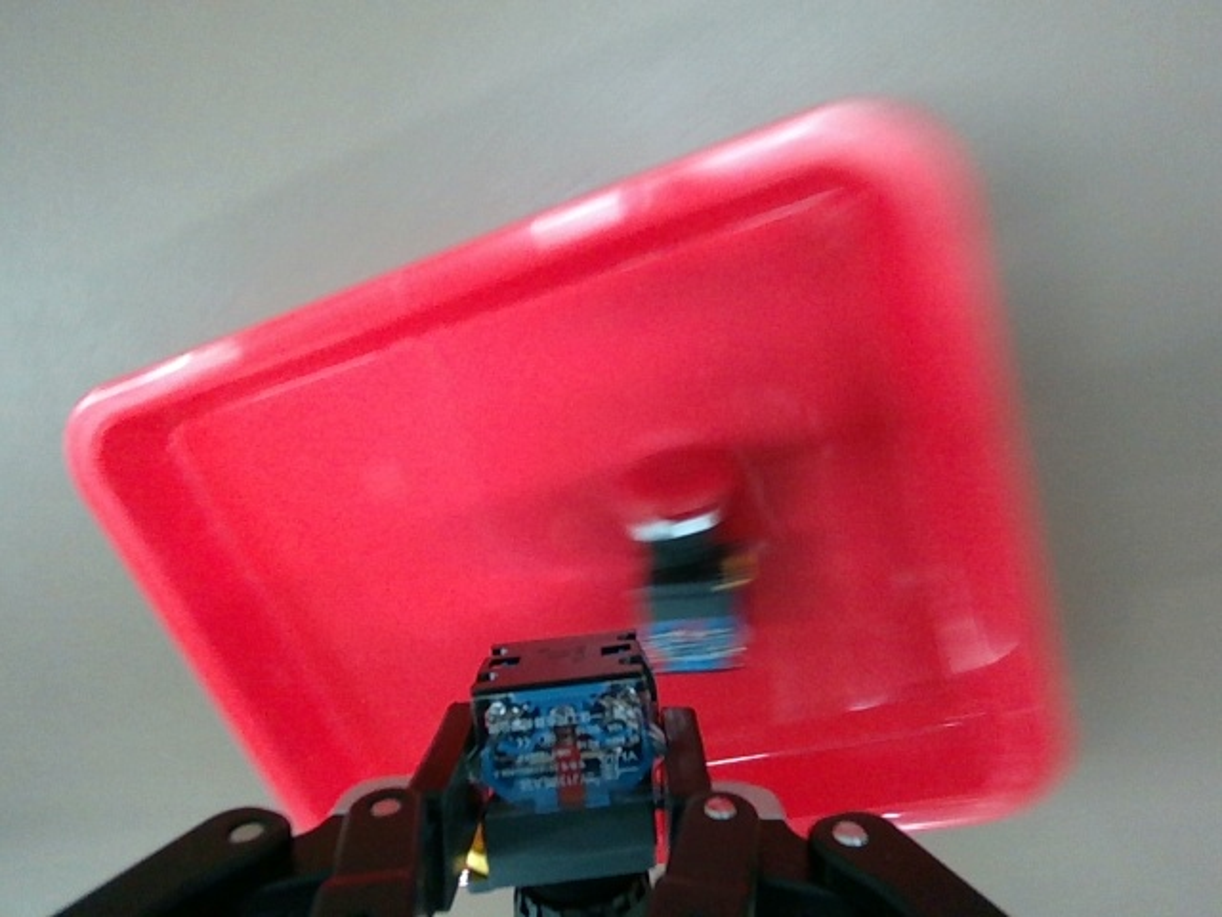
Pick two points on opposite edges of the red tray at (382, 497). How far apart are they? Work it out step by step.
True span ≈ 34.7 cm
Edges: (145, 597), (1019, 444)
Span in pixels = √((1019 − 145)² + (597 − 444)²) = 887 px
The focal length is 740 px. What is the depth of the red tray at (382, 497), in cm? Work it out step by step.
Distance from the camera = focal length × true span ÷ span in pixels = 740 × 34.7 ÷ 887 = 28.9 cm
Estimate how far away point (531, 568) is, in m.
0.31
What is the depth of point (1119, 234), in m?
0.23
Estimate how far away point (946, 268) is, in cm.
23.4
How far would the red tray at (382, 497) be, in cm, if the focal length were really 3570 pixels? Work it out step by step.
Distance from the camera = focal length × true span ÷ span in pixels = 3570 × 34.7 ÷ 887 = 139.7 cm
